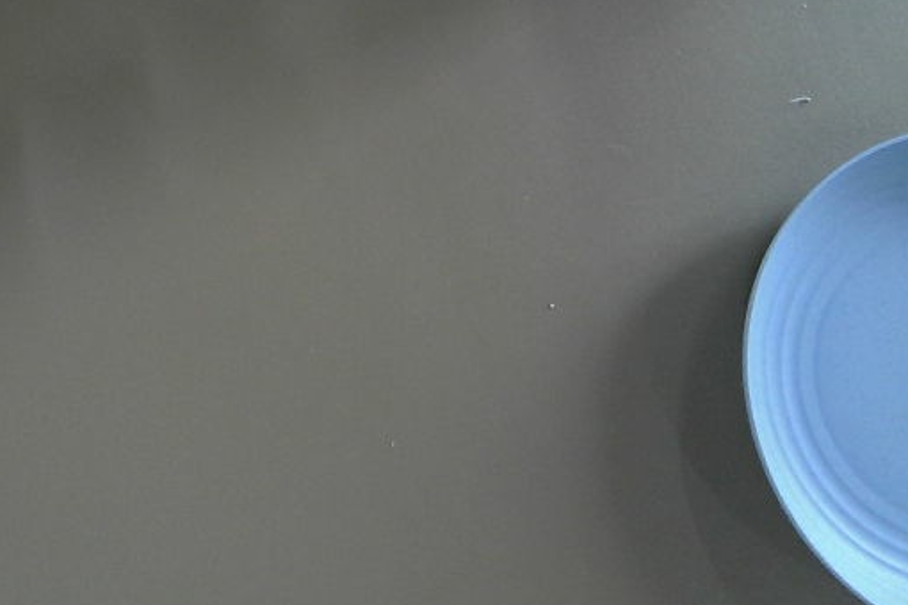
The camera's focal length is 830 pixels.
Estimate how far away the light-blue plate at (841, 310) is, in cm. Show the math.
Real size: about 17.3 cm
Opposite edges: (839, 169), (839, 577)
Apparent size = 577 - 169 = 408 px
Distance from the camera = focal length * real size / apparent size = 830 * 17.3 / 408 = 35.2 cm
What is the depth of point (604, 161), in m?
0.396
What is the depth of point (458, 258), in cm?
38.5
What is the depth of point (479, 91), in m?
0.401
